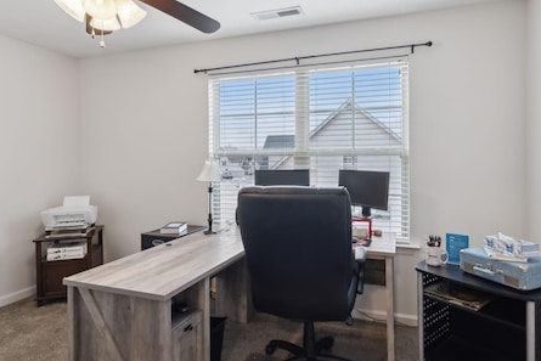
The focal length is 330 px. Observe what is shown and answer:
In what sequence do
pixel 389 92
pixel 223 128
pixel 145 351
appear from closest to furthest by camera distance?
pixel 145 351, pixel 389 92, pixel 223 128

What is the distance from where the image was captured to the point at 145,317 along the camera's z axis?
149 centimetres

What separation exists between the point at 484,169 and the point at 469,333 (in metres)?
1.17

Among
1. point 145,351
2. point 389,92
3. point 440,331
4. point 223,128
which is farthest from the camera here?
point 223,128

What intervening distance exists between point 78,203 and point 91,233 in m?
0.34

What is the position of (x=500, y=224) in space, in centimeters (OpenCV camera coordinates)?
(171, 32, 242)

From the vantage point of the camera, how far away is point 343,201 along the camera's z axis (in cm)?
153

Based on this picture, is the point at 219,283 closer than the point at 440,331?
No

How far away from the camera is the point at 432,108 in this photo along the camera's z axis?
2.56m

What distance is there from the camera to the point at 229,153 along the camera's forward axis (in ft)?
10.6

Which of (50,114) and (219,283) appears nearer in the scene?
(219,283)

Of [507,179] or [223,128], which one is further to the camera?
[223,128]

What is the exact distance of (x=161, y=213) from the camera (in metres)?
3.50

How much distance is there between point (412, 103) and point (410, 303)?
161cm

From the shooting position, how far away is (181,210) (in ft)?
11.2

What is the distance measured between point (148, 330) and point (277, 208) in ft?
2.56

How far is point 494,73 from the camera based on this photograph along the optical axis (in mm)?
2390

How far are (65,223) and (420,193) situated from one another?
326 centimetres

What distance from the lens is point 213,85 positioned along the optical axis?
3276 millimetres

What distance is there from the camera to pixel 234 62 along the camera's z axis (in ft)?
10.4

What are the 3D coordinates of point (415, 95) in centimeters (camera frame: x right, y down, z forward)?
(116, -68, 260)

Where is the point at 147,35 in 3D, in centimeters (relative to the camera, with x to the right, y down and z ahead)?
(-116, -137, 313)

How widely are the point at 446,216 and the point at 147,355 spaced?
225cm
